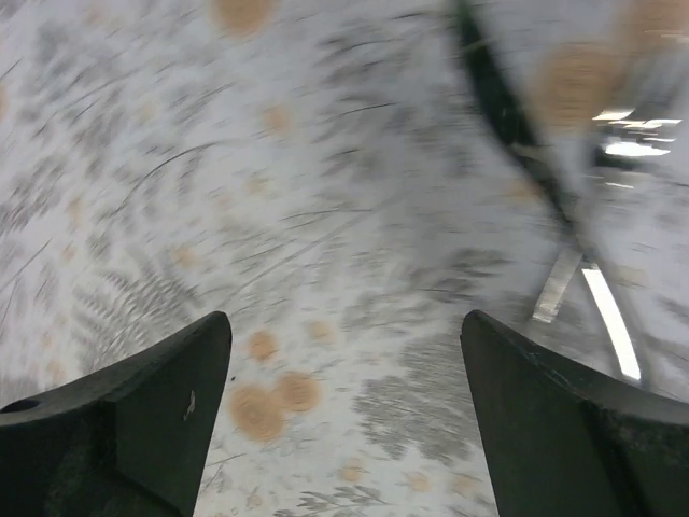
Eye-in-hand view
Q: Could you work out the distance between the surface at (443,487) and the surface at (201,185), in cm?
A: Approx. 24.5 centimeters.
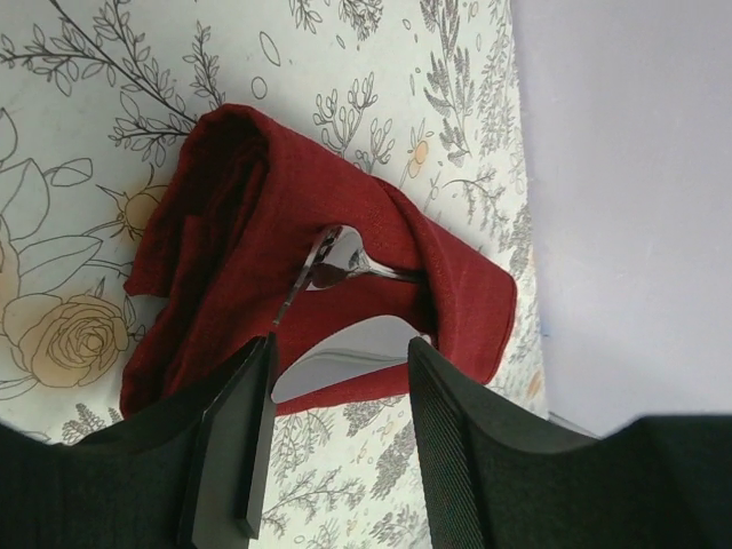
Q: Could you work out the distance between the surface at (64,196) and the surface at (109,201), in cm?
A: Approx. 1.1 centimeters.
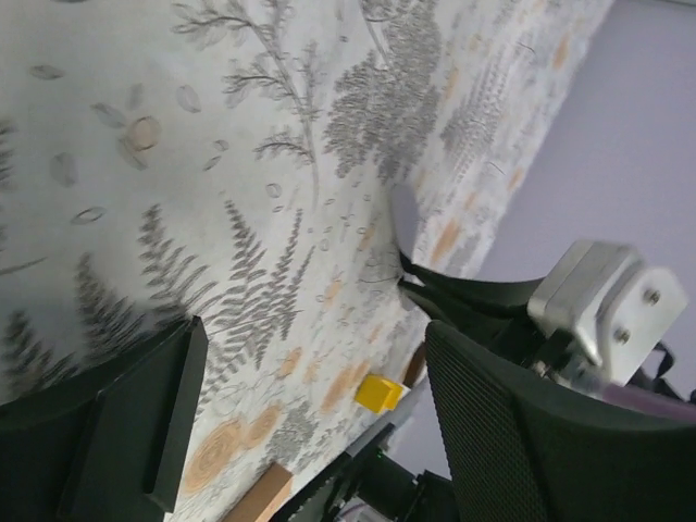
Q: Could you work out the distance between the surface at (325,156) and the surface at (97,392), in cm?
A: Approx. 11.8 centimeters.
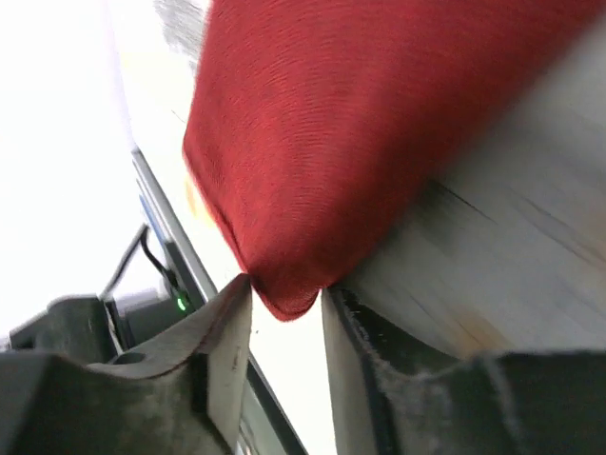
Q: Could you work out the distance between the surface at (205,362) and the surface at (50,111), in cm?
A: Approx. 56.2 centimeters.
